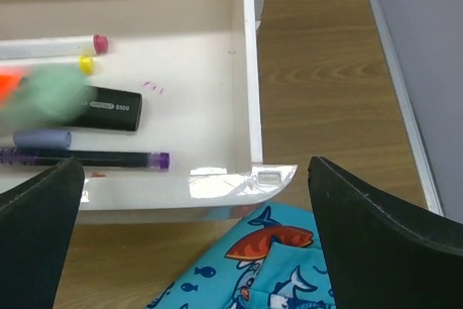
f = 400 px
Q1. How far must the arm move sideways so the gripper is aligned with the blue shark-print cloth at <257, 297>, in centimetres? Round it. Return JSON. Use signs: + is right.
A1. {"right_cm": 5}

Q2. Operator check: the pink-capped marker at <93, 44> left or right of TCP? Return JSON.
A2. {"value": "left"}

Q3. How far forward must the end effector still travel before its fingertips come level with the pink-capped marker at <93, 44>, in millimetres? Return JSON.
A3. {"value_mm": 114}

